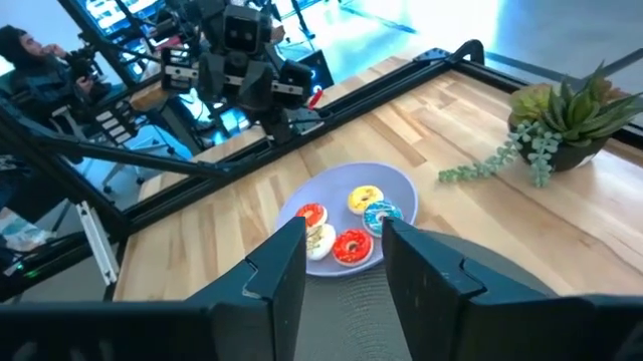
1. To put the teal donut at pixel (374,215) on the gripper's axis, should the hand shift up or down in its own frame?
Down
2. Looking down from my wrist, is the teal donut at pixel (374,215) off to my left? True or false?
False
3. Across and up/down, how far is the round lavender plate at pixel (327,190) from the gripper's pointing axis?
Left 0.1 cm; down 13.5 cm
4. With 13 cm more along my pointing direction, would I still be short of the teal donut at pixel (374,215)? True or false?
True
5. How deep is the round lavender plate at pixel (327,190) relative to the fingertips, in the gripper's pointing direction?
36.9 cm
